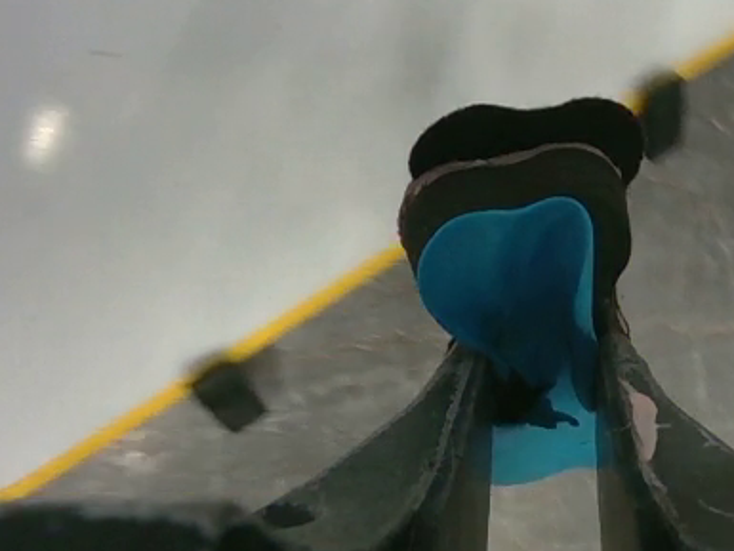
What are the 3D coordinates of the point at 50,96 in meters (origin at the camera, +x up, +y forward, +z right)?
(0.043, 0.214, -0.072)

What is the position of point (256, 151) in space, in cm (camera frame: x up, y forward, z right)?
(3.2, 22.0, -2.7)

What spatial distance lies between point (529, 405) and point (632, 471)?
5.7 cm

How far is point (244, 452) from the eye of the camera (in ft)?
0.926

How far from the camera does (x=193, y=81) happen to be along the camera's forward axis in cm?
21.3

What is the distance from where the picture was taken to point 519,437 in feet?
0.472

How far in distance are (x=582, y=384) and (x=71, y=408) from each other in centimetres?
15.5

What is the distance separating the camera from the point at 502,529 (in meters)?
0.292

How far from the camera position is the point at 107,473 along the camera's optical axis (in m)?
0.280

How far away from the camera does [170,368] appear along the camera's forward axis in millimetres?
242

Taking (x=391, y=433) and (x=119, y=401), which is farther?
(x=119, y=401)

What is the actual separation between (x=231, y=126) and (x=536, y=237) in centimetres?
11.5

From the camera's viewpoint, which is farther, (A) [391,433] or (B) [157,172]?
(B) [157,172]

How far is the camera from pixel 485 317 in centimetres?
13.0

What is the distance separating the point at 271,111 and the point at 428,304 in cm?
10.4

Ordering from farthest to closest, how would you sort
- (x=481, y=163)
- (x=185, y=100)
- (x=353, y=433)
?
(x=353, y=433), (x=185, y=100), (x=481, y=163)

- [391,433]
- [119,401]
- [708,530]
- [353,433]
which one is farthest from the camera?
[353,433]

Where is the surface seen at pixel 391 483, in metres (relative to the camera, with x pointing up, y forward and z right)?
(-0.021, 0.085, 0.003)

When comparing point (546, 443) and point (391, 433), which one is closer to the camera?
point (391, 433)

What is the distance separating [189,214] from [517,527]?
0.519 ft

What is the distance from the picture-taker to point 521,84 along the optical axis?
218 mm

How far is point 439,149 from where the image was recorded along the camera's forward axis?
0.138 meters

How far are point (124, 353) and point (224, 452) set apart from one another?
60 mm
